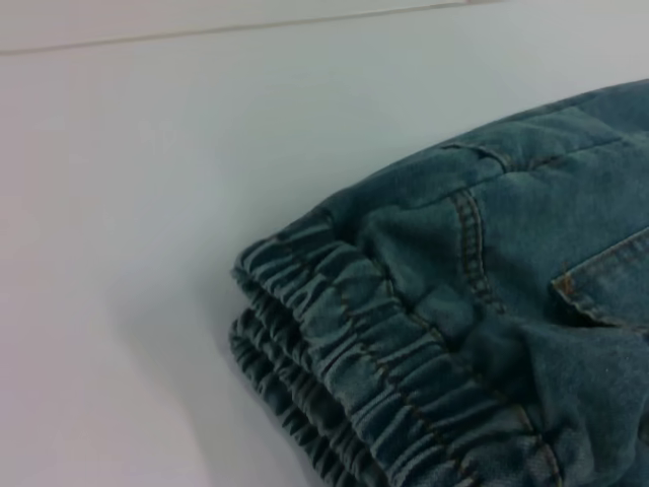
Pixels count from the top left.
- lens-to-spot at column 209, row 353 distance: 22.1 centimeters
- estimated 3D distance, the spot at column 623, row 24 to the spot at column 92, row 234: 39.1 centimeters
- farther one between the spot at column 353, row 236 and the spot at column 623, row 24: the spot at column 623, row 24
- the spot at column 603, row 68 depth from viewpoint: 39.6 centimeters
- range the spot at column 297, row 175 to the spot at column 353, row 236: 5.9 centimeters
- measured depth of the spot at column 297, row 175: 28.3 centimeters
